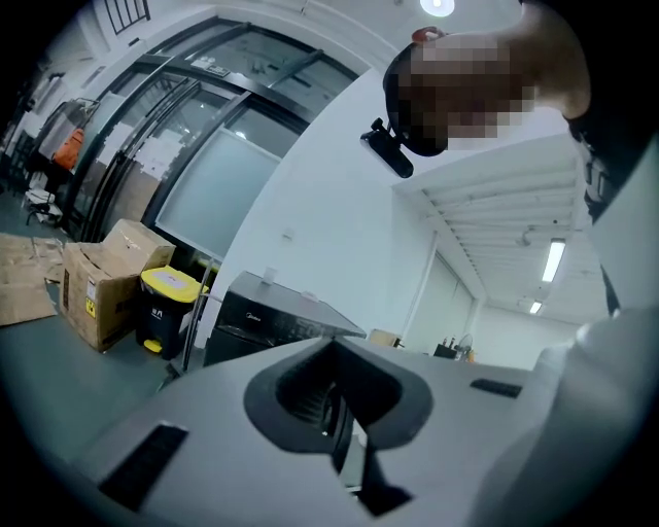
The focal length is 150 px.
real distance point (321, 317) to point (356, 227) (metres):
1.13
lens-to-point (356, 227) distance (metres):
1.54
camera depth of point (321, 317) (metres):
0.61
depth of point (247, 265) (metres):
1.13
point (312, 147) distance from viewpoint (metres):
1.27
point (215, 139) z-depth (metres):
1.16
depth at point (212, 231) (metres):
1.28
